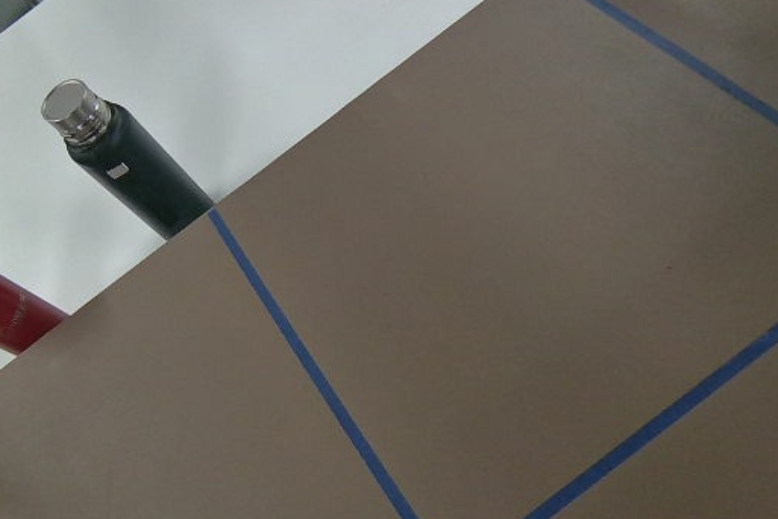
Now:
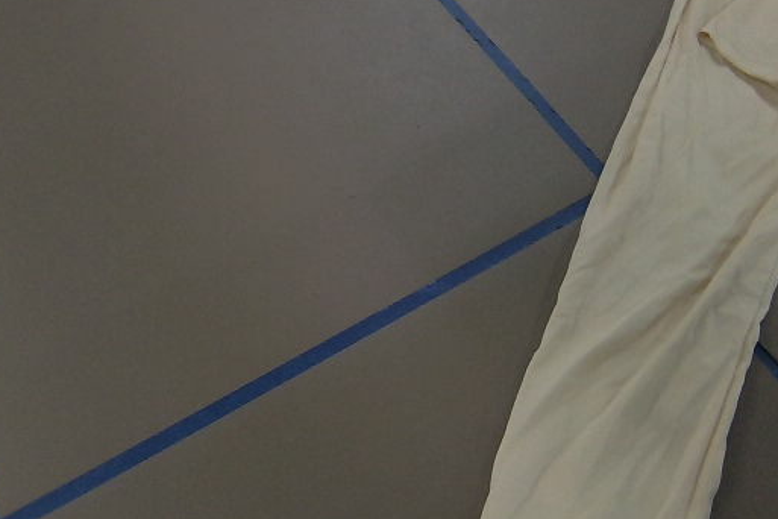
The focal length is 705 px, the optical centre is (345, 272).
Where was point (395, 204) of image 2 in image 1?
[711, 268]
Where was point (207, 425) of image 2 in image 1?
[598, 481]
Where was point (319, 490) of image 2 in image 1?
out of view
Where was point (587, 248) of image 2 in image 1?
out of view
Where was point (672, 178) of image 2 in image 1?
out of view
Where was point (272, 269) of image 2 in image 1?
[616, 342]
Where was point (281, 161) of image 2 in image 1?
[597, 248]
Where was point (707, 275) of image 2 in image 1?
out of view
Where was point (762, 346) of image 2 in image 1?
out of view
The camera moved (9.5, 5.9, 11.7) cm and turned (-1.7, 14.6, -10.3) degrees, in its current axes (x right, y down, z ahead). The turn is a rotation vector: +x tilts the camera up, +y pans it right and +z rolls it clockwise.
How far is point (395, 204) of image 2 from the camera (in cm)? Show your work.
Match in image 1: (711, 268)
Lens distortion: small
Corrected for the turn = (711, 268) rotated by (1.7, -14.6, 10.3) degrees = (504, 293)
Shift in x = 504 - 395 = 109 px
Pixels from centre = 504 - 345 = 159 px
Depth = (focal length * move right - pixels from centre * move ahead) / shift = (705 * 9.5 - 159 * 11.7) / 109 = (6697.5 - 1860.3) / 109 = 4837.2 / 109 = 44.4 cm
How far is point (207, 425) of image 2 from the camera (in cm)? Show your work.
Match in image 1: (598, 481)
Lens distortion: small
Corrected for the turn = (598, 481) rotated by (1.7, -14.6, 10.3) degrees = (372, 473)
Shift in x = 372 - 207 = 165 px
Pixels from centre = 372 - 345 = 27 px
Depth = (focal length * move right - pixels from centre * move ahead) / shift = (705 * 9.5 - 27 * 11.7) / 165 = (6697.5 - 315.9) / 165 = 6381.6 / 165 = 38.7 cm
